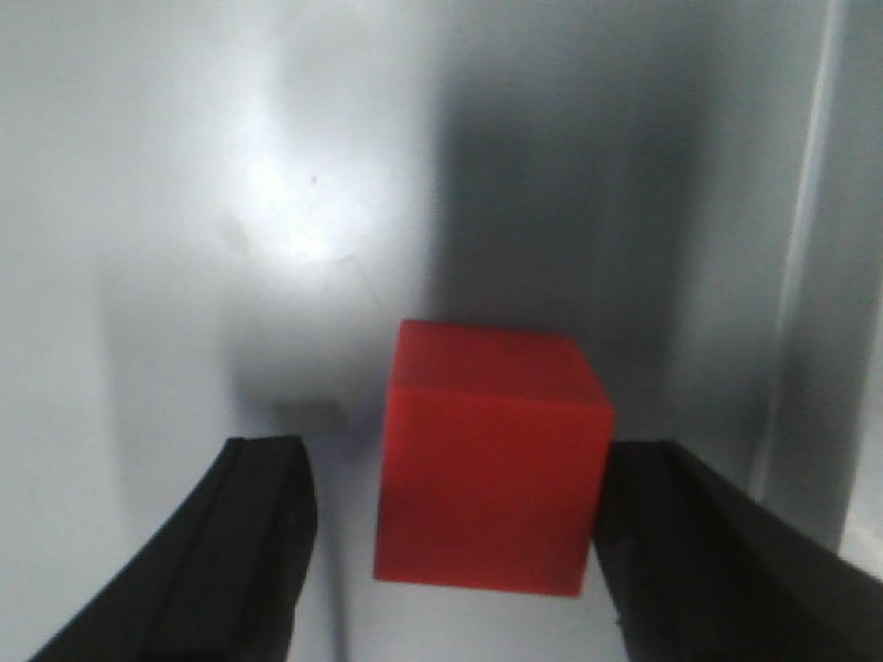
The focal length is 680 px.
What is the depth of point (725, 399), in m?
0.14
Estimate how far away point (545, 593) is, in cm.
11.3
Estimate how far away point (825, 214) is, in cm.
13.0
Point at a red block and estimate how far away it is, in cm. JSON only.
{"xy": [501, 414], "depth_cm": 10.5}
